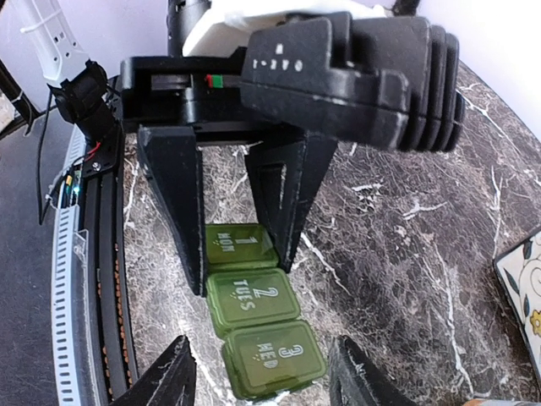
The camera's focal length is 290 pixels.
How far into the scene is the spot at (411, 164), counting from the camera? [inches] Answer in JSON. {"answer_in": 14.0}
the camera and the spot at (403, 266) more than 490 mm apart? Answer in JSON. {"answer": false}
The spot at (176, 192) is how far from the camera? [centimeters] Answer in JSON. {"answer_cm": 10.5}
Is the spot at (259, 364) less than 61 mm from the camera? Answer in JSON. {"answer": false}
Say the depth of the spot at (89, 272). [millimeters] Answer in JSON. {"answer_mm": 325}
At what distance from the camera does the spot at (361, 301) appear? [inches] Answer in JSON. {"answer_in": 10.9}
